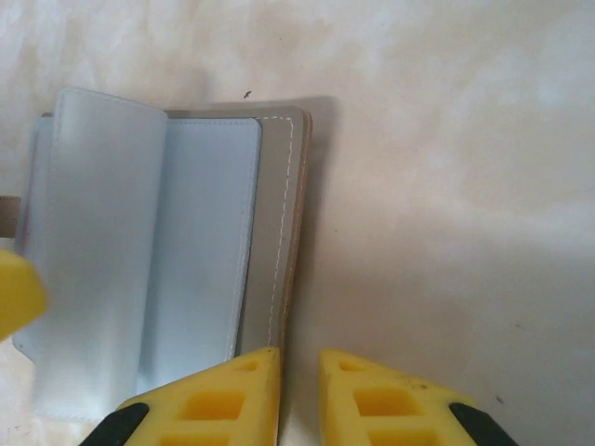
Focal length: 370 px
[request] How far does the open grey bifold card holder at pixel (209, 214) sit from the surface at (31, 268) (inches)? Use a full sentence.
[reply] The surface at (31, 268) and the open grey bifold card holder at pixel (209, 214) sit about 1.9 inches from each other.
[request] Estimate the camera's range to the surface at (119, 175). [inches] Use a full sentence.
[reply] The distance between the lens and the surface at (119, 175) is 3.7 inches.
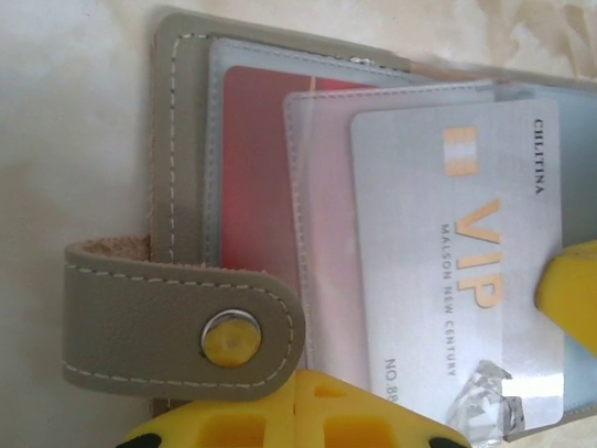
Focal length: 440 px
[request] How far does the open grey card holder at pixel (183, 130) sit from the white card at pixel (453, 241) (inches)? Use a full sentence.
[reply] The white card at pixel (453, 241) and the open grey card holder at pixel (183, 130) sit about 2.6 inches from each other.
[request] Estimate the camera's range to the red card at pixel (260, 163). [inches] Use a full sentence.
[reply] The distance between the lens and the red card at pixel (260, 163) is 3.5 inches.
